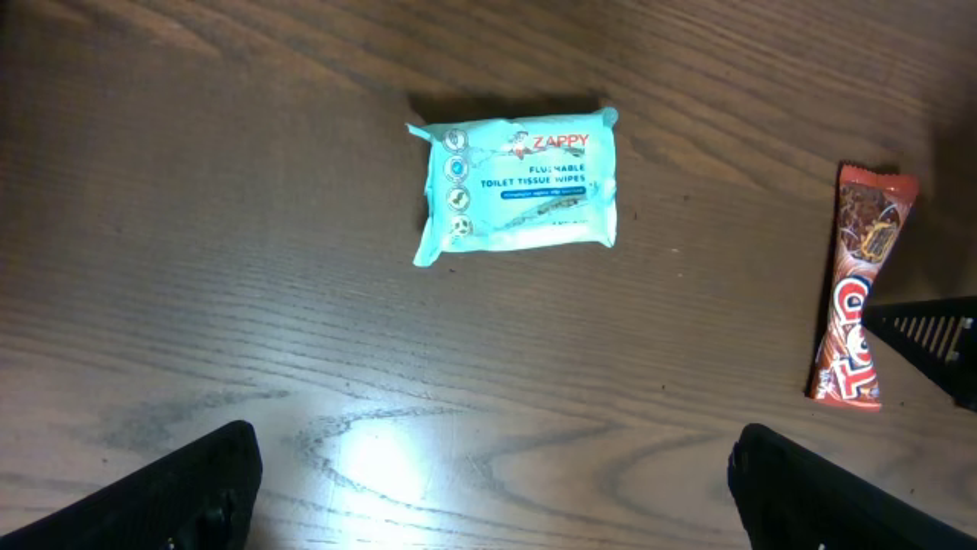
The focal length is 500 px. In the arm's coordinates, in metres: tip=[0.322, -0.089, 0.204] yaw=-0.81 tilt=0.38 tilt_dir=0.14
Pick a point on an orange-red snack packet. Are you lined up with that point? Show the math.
Orange-red snack packet: pixel (877, 197)
Where the gripper would land: (408, 280)
Offset right in the image ≈ 0.343 m
Offset up in the image ≈ 0.054 m
Image right, in the arm's axes = (cos(yaw), sin(yaw)) = (cos(-0.81), sin(-0.81)) = (0.689, -0.724)
Image up, in the arm's axes = (-sin(yaw), cos(yaw)) = (0.724, 0.689)
Move = offset right × image right + offset up × image up = 0.343 × (0.689, -0.724) + 0.054 × (0.724, 0.689) = (0.275, -0.211) m
New position = tip + move = (0.322, -0.089) + (0.275, -0.211) = (0.597, -0.300) m
Distance to move = √(0.275² + (-0.211)²) = 0.347 m
Lined up (within 0.02 m)? 0.347 ≥ 0.02, so no
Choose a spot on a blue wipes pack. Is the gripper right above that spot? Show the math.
Blue wipes pack: pixel (521, 190)
Where the gripper would land: (408, 280)
Offset right in the image ≈ 0.060 m
Offset up in the image ≈ 0.054 m
Image right, in the arm's axes = (cos(yaw), sin(yaw)) = (cos(-0.81), sin(-0.81)) = (0.689, -0.724)
Image up, in the arm's axes = (-sin(yaw), cos(yaw)) = (0.724, 0.689)
Move = offset right × image right + offset up × image up = 0.060 × (0.689, -0.724) + 0.054 × (0.724, 0.689) = (0.080, -0.006) m
New position = tip + move = (0.322, -0.089) + (0.080, -0.006) = (0.402, -0.095) m
Distance to move = √(0.080² + (-0.006)²) = 0.080 m
Lined up (within 0.02 m)? 0.080 ≥ 0.02, so no
